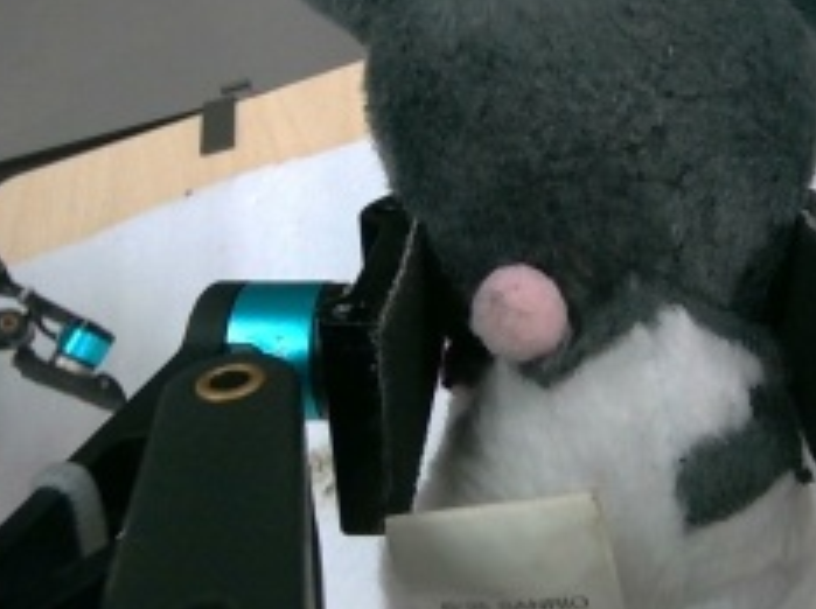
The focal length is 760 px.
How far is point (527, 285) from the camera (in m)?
0.085
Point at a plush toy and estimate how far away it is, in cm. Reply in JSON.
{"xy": [600, 40], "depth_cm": 8.2}
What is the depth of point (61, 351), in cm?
26.6
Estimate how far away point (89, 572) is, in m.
0.060
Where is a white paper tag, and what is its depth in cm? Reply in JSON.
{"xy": [502, 565], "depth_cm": 7.5}
